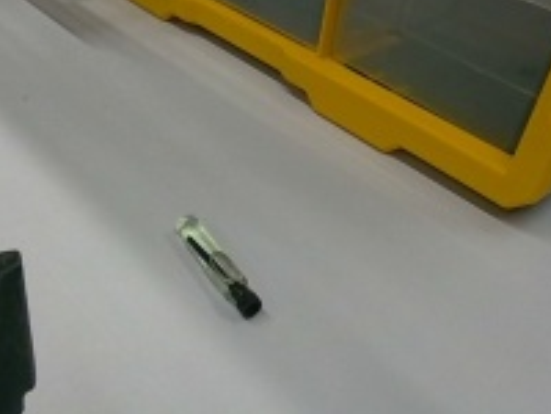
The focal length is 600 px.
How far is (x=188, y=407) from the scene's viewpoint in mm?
176

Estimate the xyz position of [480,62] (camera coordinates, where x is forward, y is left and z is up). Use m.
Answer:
(0.260, -0.088, 0.062)

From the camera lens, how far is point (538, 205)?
11.10 inches

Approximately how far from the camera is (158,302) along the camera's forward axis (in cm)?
20.8

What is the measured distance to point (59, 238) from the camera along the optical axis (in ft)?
0.745

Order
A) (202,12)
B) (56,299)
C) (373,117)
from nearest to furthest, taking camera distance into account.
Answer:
1. (56,299)
2. (373,117)
3. (202,12)

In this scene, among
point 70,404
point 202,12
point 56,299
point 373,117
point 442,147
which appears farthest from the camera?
point 202,12

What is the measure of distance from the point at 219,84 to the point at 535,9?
17.1 cm

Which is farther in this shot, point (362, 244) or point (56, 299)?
point (362, 244)

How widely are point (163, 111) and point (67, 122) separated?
0.048m

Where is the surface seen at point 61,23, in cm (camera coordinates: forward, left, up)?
(38.3, 13.6, 11.6)

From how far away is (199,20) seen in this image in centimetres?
38.1

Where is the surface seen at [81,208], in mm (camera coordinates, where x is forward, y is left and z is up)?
(243, 79, -1)

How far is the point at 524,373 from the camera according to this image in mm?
202

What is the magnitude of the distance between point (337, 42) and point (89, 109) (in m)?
0.132

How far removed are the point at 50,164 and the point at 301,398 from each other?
0.156 meters

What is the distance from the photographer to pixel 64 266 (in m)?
0.216

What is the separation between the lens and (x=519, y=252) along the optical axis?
0.254 meters

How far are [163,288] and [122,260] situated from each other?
0.021m

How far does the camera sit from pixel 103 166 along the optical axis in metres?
0.268

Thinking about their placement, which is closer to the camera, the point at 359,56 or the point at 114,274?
the point at 114,274

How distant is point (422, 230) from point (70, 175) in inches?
6.07

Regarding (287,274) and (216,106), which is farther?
(216,106)
